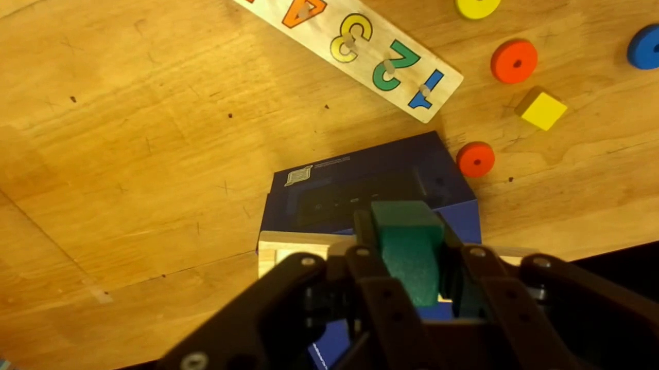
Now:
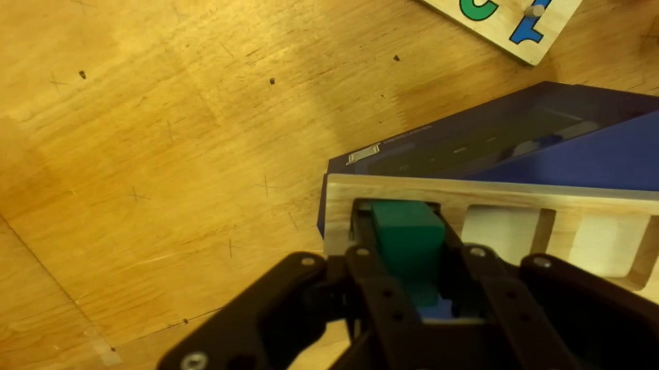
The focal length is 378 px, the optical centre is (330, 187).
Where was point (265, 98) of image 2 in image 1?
[225, 127]
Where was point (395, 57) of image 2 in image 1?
[326, 106]
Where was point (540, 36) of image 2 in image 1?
[430, 104]
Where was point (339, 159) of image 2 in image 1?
[281, 175]
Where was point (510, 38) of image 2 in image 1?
[409, 104]
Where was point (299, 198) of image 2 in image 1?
[251, 197]
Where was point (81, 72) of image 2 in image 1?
[72, 97]
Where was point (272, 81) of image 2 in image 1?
[230, 115]
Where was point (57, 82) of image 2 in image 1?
[51, 103]
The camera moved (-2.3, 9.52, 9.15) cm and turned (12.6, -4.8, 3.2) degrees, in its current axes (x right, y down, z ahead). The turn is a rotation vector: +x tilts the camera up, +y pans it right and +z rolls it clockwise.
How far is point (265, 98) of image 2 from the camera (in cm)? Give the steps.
In image 1: (225, 127)
Lens distortion: small
Without the rotation = (225, 127) rotated by (-12.6, 4.8, -3.2) degrees = (258, 216)
Parallax in y = 216 - 98 = 118 px
Pixels from centre = 216 - 187 = 29 px
Depth = (focal length * move down - pixels from centre * move ahead) / parallax = (378 * 9.52 - 29 * 9.15) / 118 = (3598.56 - 265.35) / 118 = 3333.21 / 118 = 28.2 cm
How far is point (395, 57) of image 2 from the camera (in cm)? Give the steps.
In image 1: (326, 106)
Lens distortion: small
Without the rotation = (326, 106) rotated by (-12.6, 4.8, -3.2) degrees = (355, 190)
Parallax in y = 190 - 57 = 133 px
Pixels from centre = 190 - 187 = 3 px
Depth = (focal length * move down - pixels from centre * move ahead) / parallax = (378 * 9.52 - 3 * 9.15) / 133 = (3598.56 - 27.45) / 133 = 3571.11 / 133 = 26.9 cm
